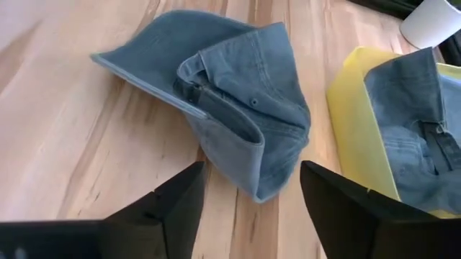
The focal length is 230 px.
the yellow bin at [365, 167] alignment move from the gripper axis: 11.7 centimetres to the right and 5.9 centimetres down.
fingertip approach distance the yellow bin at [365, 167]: 10.4 centimetres.
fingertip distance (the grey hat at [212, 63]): 17.7 centimetres.
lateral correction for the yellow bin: 11.7 centimetres to the right.
